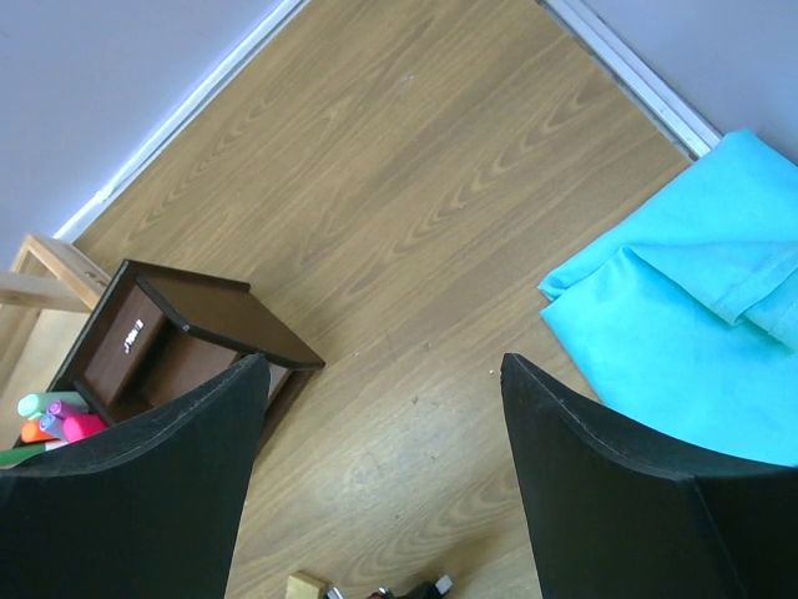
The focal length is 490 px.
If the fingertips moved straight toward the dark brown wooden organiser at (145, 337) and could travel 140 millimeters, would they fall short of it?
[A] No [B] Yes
B

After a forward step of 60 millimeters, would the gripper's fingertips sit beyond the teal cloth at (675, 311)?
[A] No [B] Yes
A

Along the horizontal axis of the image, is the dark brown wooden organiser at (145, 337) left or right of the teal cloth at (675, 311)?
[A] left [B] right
A

